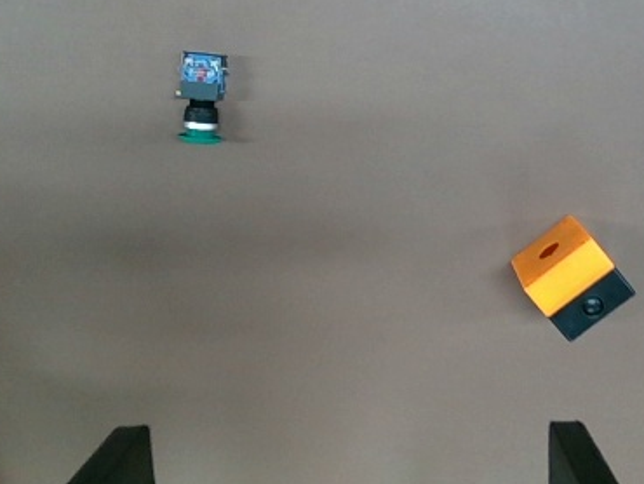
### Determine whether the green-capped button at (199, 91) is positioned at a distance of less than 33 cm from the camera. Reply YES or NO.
NO

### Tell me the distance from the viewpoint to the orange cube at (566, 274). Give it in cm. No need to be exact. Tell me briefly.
The camera is separated from the orange cube at (566, 274) by 55 cm.

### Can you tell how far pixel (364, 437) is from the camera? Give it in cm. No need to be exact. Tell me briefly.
From where the picture was taken, pixel (364, 437) is about 71 cm away.

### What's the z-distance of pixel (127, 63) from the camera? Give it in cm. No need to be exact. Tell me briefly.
The camera sees pixel (127, 63) at a depth of 61 cm.

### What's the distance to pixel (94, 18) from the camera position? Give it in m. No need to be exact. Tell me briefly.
In this image, the depth of pixel (94, 18) is roughly 0.60 m.

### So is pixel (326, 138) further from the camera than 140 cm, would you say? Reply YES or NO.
NO

